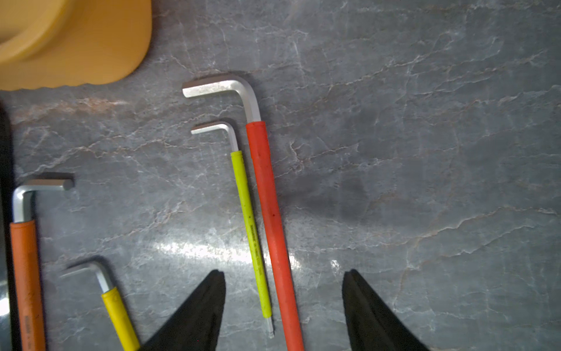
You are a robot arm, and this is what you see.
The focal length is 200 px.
> How far does the spot at pixel (187, 278) lie from the point of view of this shot in inches?
roughly 6.2 inches
> Need depth of the spot at pixel (496, 170) from the camera. [inches]
roughly 5.7 inches
> What is the distance between the spot at pixel (164, 174) and the spot at pixel (496, 170), measured point to point in inches?
roughly 9.8 inches
> Distance of the spot at pixel (155, 248) from the lens in inches?
roughly 6.1 inches
> the camera and the spot at pixel (164, 174) more than 10 inches apart? (yes/no)
no
